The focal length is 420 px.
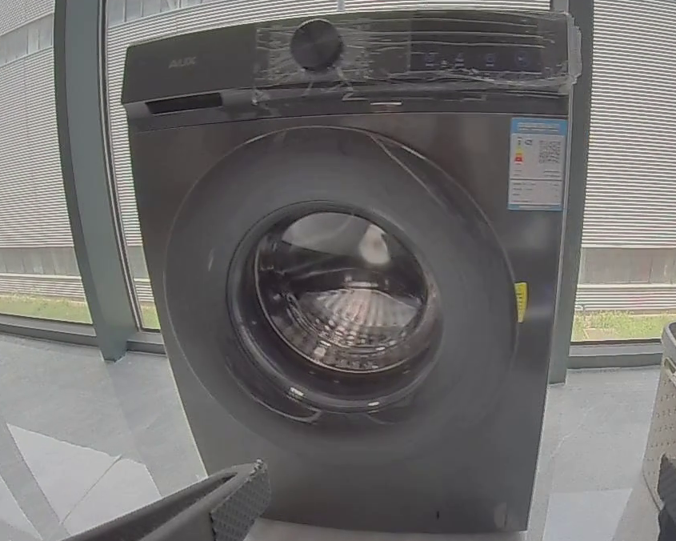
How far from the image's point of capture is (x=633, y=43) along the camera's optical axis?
82.5 centimetres

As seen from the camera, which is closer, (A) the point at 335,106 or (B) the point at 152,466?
(A) the point at 335,106

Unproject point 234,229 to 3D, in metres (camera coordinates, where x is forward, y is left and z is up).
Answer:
(0.533, 0.132, 0.051)

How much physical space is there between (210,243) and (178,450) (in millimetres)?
689

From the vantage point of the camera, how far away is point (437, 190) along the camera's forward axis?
0.436 m

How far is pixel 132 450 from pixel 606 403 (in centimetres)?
122.9

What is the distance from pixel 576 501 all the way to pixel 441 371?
0.466 metres

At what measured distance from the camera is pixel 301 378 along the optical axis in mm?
640

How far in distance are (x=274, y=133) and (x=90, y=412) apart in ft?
3.615

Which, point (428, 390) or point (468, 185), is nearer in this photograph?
point (468, 185)

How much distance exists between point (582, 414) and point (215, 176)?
983 mm

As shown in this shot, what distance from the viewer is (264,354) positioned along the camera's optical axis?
62.9 centimetres

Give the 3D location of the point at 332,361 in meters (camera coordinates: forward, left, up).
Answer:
(0.672, 0.012, -0.146)

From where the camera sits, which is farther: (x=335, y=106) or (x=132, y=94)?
(x=132, y=94)

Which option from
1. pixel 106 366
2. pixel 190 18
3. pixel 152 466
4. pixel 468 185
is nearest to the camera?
pixel 468 185

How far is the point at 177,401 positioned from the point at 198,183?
885mm

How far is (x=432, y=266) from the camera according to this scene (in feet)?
1.580

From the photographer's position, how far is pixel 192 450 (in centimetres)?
98.8

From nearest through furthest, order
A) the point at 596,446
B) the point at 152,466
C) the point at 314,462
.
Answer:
the point at 314,462
the point at 596,446
the point at 152,466

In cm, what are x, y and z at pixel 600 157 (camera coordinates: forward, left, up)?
(95.2, -70.1, 31.5)

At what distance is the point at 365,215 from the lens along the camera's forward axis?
49.4cm

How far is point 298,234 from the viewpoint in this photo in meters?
0.587

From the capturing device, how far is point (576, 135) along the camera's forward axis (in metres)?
0.828
